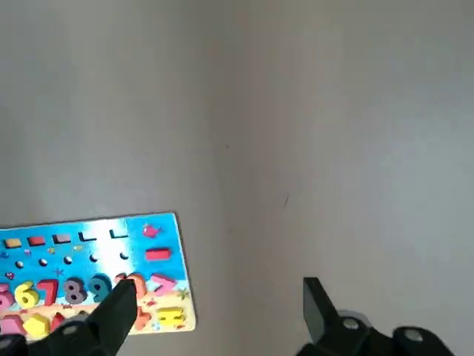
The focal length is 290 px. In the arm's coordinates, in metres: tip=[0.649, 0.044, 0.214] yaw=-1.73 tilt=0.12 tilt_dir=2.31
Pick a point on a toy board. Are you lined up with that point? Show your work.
Toy board: pixel (61, 267)
Spot straight below the gripper: (244, 187)
Error right in the image ≈ -0.259 m
Error up in the image ≈ -0.120 m
Image right, in the arm's axes = (cos(yaw), sin(yaw)) = (cos(-1.73), sin(-1.73)) = (-0.159, -0.987)
Image up, in the arm's axes = (-sin(yaw), cos(yaw)) = (0.987, -0.159)
Move = error right * image right + error up * image up = -0.259 * (-0.159, -0.987) + (-0.120) * (0.987, -0.159) = (-0.077, 0.275) m
Goal = tip + move = (0.649, 0.044) + (-0.077, 0.275) = (0.572, 0.319) m
Length of the move = sqrt((-0.077)^2 + 0.275^2) = 0.286 m
Lined up (within 0.02 m)? 0.286 >= 0.02, so no
